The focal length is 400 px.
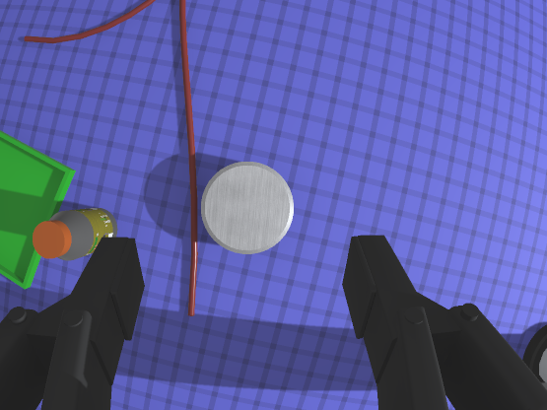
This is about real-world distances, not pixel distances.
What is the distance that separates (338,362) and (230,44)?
35.2 centimetres

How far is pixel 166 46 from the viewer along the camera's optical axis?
38.9 centimetres

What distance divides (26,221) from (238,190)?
23.9 cm

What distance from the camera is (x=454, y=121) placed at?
0.41m

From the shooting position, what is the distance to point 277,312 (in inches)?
15.85

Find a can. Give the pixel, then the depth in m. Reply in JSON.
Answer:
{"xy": [246, 207], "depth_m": 0.363}

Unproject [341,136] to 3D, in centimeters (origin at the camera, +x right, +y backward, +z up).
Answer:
(6.9, -40.2, 6.9)

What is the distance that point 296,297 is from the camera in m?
0.40

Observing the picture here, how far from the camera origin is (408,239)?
0.41m

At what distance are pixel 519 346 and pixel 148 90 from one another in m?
0.53

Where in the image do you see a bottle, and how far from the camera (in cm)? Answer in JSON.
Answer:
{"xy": [73, 233], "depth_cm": 29.8}

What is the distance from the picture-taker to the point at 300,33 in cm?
39.7

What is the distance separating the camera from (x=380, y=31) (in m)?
0.40

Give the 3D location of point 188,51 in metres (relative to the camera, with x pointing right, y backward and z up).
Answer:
(-0.086, -0.391, 0.159)

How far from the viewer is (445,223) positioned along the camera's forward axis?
41.0 centimetres
